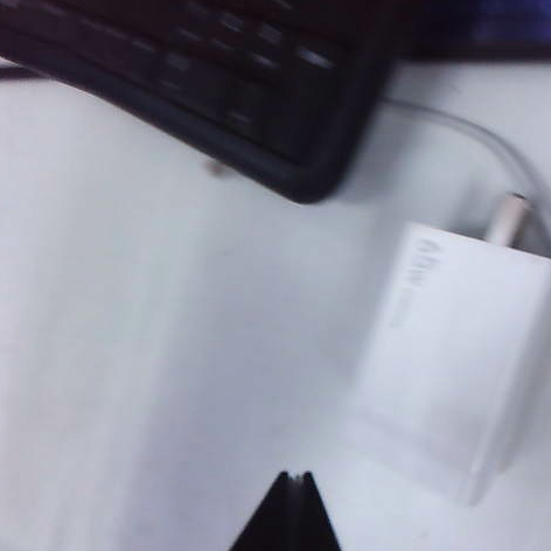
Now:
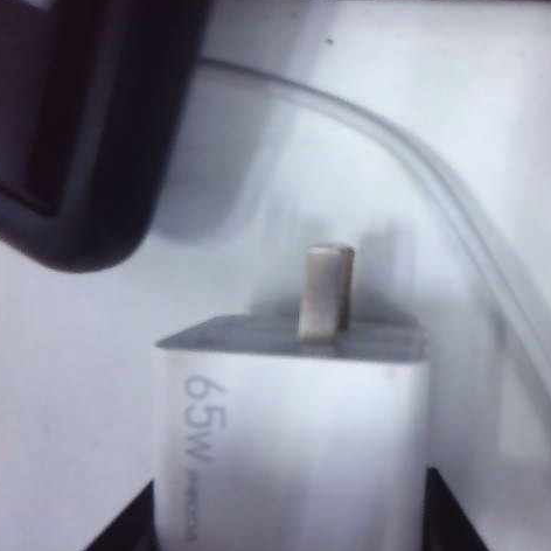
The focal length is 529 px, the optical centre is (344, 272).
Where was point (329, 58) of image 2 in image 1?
[454, 98]
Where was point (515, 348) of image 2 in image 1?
out of view
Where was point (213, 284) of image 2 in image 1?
[371, 229]
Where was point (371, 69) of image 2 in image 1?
[478, 103]
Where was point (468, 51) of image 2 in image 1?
[535, 92]
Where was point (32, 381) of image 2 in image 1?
[250, 293]
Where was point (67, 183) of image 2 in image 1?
[316, 150]
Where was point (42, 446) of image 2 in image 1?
[250, 336]
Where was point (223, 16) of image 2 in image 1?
[394, 77]
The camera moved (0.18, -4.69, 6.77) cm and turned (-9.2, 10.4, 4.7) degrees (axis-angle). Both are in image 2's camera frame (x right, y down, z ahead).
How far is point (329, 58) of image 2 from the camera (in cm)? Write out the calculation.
Same point in image 1: (454, 98)
Lens distortion: small
With the camera's turn undone = (454, 98) rotated by (9.2, -10.4, -4.7) degrees = (342, -3)
Shift in y = -3 − 58 = -61 px
Pixels from centre = -3 − 272 = -275 px
Depth = (focal length × move down − pixels from centre × move ahead) / shift = (529 × (-4.69) − (-275) × 6.77) / (-61) = (-2481.01 − (-1861.75)) / (-61) = -619.26 / (-61) = 10.2 cm
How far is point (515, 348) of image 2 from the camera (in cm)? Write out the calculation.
Same point in image 1: out of view, so can't triangulate
Depth ≈ 9.7 cm
